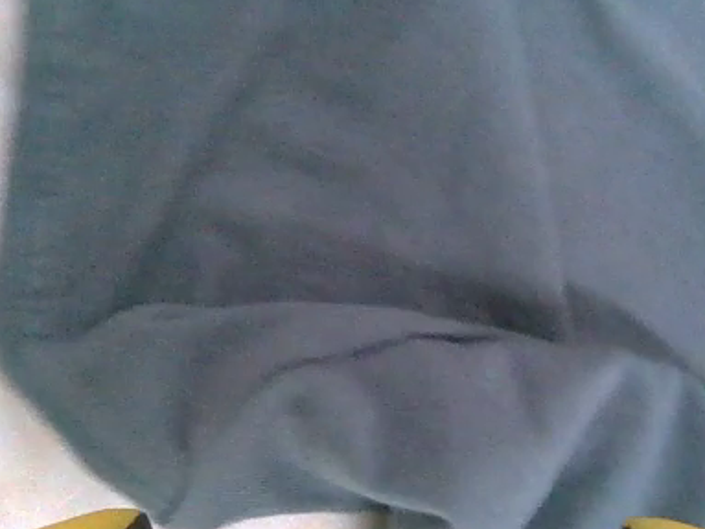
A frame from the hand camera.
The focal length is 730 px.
The distance from the camera to pixel (x=254, y=4) minus the distance to pixel (x=135, y=404) comes out to 2.4 cm.
Weighing the shirt at pixel (x=446, y=207) against pixel (x=140, y=58) for camera distance, the nearer is pixel (x=140, y=58).
The range from the camera to pixel (x=21, y=365) is 15.6 cm.
The distance from the camera to pixel (x=363, y=96) comes out to 18.9 cm.
